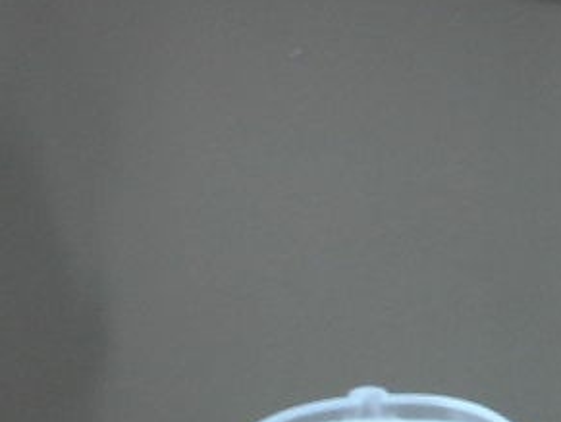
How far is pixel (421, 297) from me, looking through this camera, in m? 0.288 meters
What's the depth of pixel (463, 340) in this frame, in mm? 291 millimeters
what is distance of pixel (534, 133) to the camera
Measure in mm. 302 millimeters
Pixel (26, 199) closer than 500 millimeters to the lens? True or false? True
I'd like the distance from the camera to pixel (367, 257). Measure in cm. 28.4 centimeters
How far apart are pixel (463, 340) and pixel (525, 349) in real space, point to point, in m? 0.023 meters
